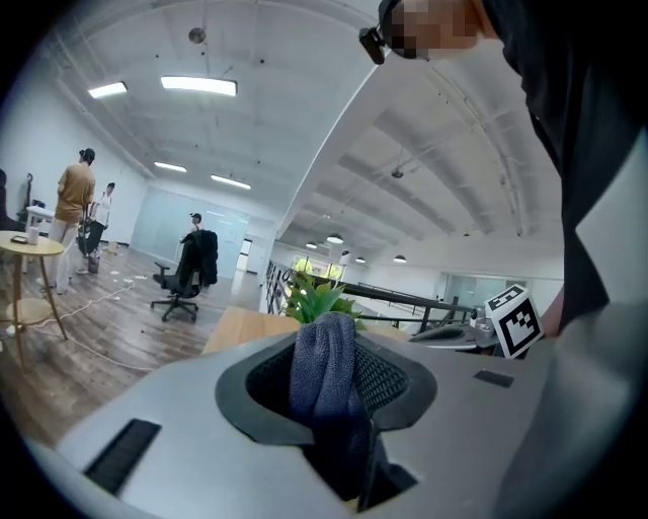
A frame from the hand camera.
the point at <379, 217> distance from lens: 506 centimeters.
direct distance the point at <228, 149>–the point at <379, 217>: 513 centimeters.
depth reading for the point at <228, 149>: 325 centimeters.
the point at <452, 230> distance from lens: 466 centimeters.
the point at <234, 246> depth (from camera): 450 centimeters.
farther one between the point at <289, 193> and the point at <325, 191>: The point at <289, 193>.
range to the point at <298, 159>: 344 centimeters.
